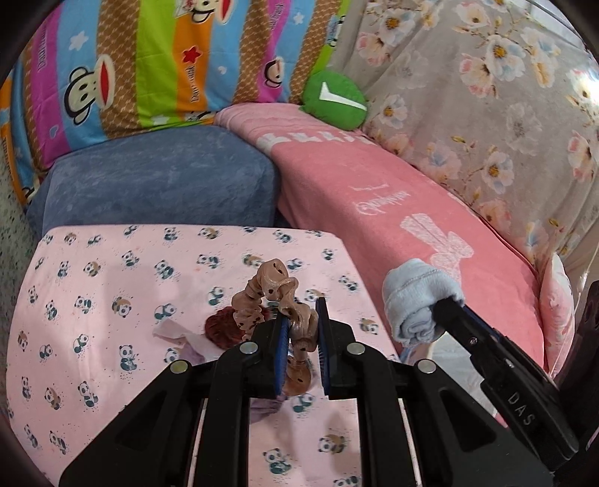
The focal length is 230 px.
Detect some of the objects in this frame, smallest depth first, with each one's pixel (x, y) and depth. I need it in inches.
blue blanket: [196, 174], 20.6 in
pink blanket: [386, 213], 21.0 in
green cushion: [332, 97], 37.2 in

